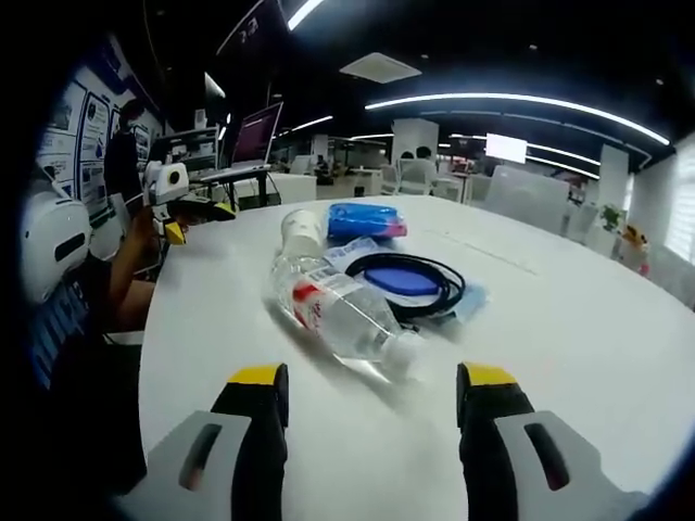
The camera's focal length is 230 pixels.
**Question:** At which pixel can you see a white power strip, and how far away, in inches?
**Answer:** no white power strip in view

